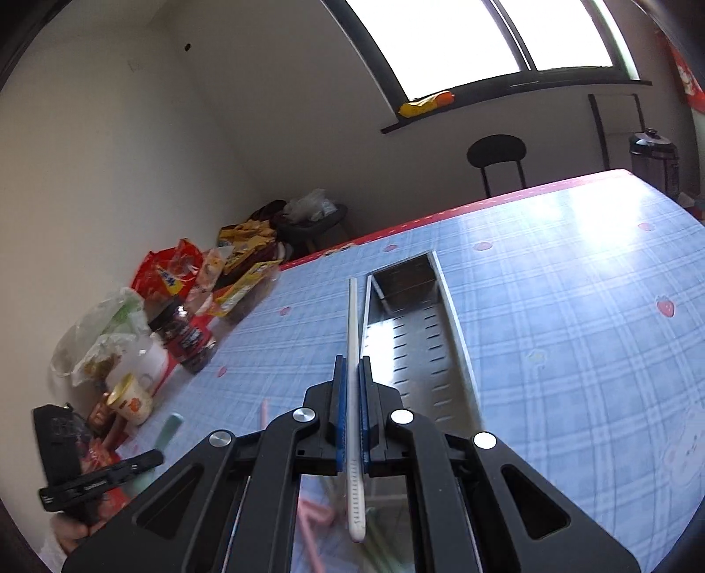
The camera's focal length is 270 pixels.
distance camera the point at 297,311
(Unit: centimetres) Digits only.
47
